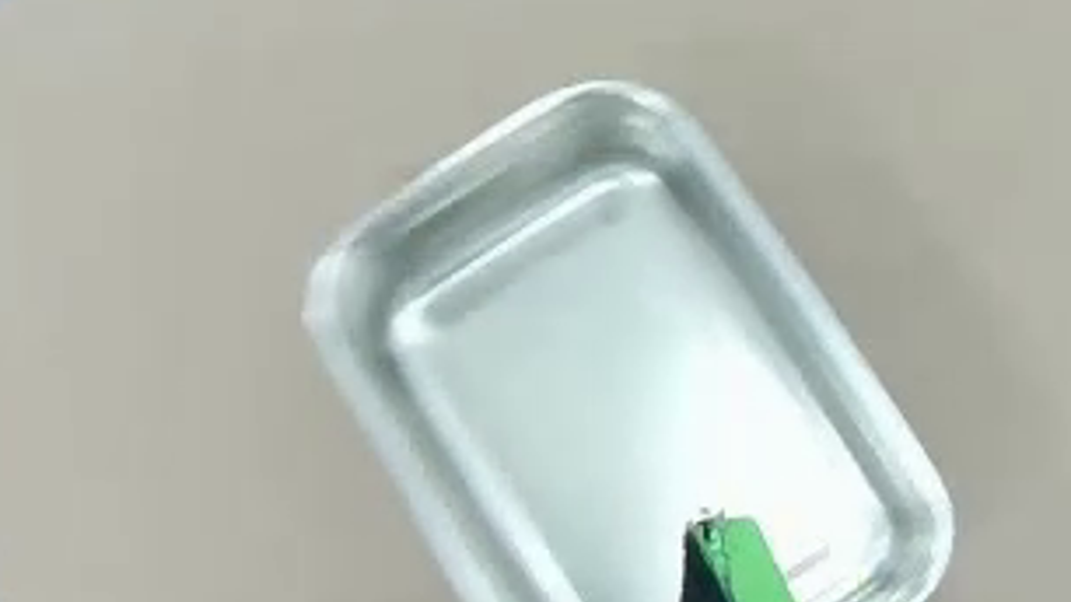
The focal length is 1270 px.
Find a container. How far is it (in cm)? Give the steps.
Location: (586, 355)
Edge pixels: (431, 547), (820, 298)
Apparent size = sqrt((820 - 431)**2 + (547 - 298)**2) = 462 px
True size ~ 14.2 cm
Depth = focal length * true size / apparent size = 1270 * 14.2 / 462 = 39.0 cm
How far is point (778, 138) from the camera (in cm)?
40.9
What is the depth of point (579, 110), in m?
0.398
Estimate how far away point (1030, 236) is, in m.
0.381
